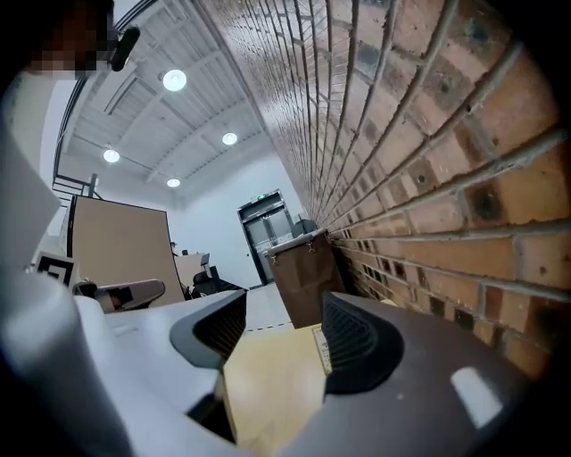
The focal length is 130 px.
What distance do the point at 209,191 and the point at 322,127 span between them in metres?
6.40

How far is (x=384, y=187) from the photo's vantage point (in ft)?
0.79

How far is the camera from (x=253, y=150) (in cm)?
530.0

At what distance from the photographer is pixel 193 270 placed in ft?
10.44

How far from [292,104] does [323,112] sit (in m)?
0.33

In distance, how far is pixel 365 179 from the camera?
301 mm

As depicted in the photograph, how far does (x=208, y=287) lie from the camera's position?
73.05 inches

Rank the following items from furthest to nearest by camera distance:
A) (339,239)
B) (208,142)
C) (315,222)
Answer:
(208,142) → (315,222) → (339,239)

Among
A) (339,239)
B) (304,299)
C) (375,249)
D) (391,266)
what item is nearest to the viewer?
(391,266)

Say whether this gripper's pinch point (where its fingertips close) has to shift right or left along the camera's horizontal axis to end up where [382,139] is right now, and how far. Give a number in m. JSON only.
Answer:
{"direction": "right", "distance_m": 0.180}

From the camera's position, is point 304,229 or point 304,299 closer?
point 304,299

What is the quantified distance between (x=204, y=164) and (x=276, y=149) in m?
3.53

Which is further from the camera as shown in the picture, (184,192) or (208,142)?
(184,192)

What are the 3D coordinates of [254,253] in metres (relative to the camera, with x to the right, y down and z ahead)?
(-1.125, 1.085, 5.121)

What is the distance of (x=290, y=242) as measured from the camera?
2.514ft

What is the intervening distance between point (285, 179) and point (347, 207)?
4.83 m

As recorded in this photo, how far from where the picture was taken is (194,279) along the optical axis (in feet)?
6.27

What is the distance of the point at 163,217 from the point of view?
1114 mm

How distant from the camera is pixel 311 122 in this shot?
438 millimetres

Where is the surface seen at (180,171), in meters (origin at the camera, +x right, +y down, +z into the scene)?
(-4.804, -2.541, 5.137)

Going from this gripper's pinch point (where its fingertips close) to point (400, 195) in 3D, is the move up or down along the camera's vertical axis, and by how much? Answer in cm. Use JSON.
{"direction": "up", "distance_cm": 10.9}

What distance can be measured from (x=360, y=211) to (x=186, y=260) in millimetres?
4114

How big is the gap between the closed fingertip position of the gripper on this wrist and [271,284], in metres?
4.90

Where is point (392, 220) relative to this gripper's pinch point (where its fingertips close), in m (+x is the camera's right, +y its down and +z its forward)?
(0.250, -0.065, 0.147)

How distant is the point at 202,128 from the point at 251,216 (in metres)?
3.80

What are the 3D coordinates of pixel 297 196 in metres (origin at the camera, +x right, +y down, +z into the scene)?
(0.518, -1.088, 4.894)

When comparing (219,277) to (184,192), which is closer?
(219,277)
